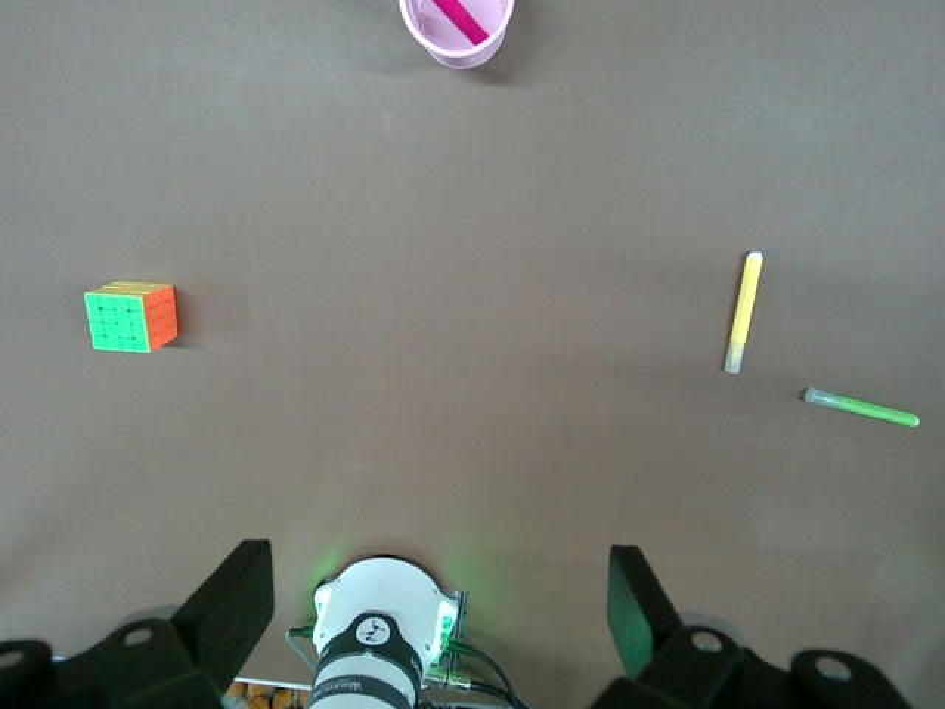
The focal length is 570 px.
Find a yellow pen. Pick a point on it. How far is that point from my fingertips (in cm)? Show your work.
Where the fingertips would meet: at (440, 577), depth ≈ 16.4 cm
Yellow pen: at (753, 262), depth ≈ 58.6 cm
Forward = object depth - fingertip depth = 58.6 - 16.4 = 42.2 cm
Right of the fingertips ≈ 29.5 cm
Down from the fingertips ≈ -16.4 cm
Total distance = √(forward² + right² + down²) = √(42.2² + 29.5² + (-16.4)²) = 54.0 cm
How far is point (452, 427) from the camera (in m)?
0.669
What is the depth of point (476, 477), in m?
0.692
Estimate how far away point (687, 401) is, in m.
0.650
